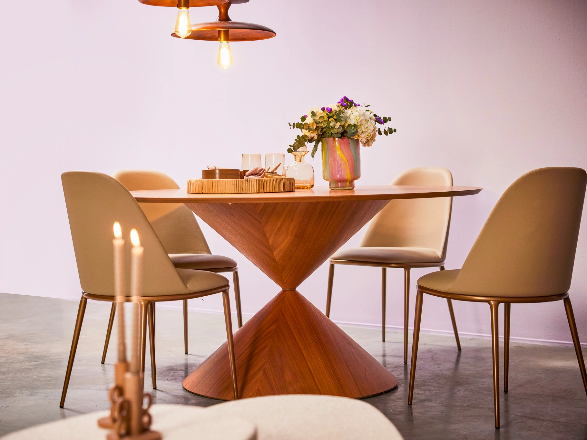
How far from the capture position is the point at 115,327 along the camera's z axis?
345 cm

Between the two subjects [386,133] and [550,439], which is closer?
[550,439]

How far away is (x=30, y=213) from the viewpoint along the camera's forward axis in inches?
201

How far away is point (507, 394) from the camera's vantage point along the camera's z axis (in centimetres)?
262

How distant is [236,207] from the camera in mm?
2365

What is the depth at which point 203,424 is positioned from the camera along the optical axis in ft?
3.13

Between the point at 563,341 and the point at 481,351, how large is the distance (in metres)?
0.50

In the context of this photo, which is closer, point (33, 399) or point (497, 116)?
point (33, 399)

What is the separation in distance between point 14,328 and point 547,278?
325 centimetres

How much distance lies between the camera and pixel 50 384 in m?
2.74

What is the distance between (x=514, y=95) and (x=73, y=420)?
10.5ft

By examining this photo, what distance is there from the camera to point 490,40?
3.56 m

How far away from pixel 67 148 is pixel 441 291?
366 centimetres

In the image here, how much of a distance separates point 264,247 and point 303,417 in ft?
4.92

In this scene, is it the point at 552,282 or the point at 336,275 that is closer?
the point at 552,282

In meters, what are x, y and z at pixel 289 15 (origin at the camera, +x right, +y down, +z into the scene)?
(-0.03, -1.37, 4.09)

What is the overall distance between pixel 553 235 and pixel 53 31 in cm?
430

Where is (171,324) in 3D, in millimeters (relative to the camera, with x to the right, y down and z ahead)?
(-824, 707, 4111)

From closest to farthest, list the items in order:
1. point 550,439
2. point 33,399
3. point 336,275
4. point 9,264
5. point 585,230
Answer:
point 550,439 < point 33,399 < point 585,230 < point 336,275 < point 9,264

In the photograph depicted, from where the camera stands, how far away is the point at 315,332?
259 cm

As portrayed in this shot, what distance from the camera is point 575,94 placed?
338 centimetres

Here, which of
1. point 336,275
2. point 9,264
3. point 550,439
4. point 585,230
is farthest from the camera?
point 9,264

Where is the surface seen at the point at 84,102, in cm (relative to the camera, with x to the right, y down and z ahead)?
(-167, -94, 483)
